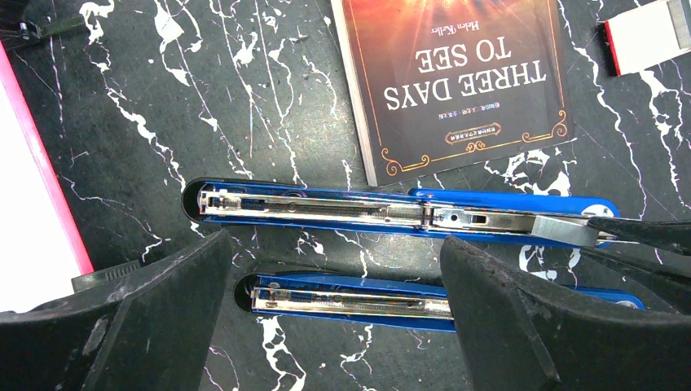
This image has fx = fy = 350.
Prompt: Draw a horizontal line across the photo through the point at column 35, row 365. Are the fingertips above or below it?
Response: above

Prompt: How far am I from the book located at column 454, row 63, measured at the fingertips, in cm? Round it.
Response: about 14 cm

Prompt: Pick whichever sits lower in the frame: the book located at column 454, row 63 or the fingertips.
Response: the fingertips

